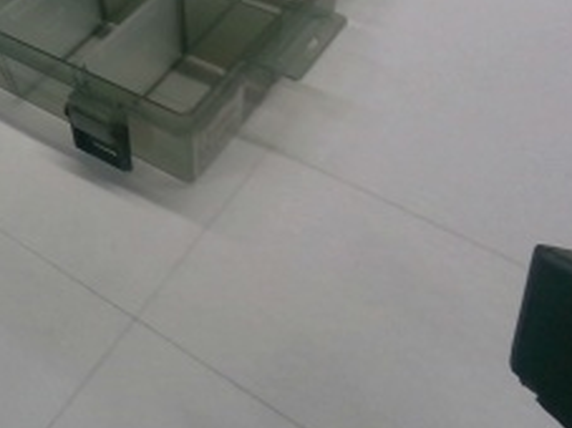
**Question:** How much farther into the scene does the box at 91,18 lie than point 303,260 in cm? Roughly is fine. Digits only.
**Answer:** 5

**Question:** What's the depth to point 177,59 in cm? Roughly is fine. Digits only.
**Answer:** 25

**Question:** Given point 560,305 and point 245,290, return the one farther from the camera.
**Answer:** point 245,290

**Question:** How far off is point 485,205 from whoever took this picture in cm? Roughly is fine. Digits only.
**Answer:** 23

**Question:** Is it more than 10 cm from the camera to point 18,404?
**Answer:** yep

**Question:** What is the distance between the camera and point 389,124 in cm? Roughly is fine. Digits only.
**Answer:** 25

